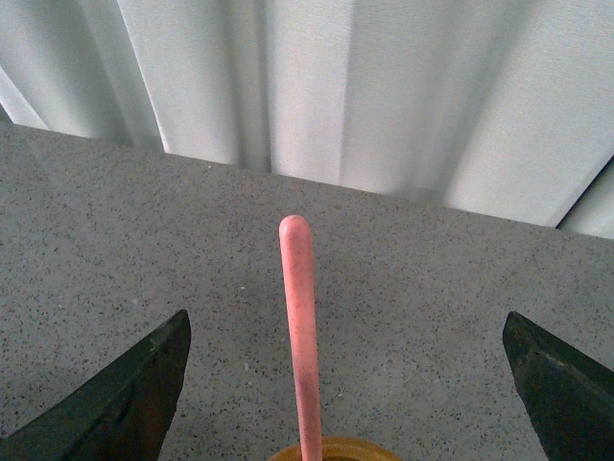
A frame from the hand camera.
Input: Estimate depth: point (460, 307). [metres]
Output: 0.312
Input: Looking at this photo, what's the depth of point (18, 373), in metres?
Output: 0.266
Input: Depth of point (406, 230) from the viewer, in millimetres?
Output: 360
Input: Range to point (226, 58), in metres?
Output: 0.338
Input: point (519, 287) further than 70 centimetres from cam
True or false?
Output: False.
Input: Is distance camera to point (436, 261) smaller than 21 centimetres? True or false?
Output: False.
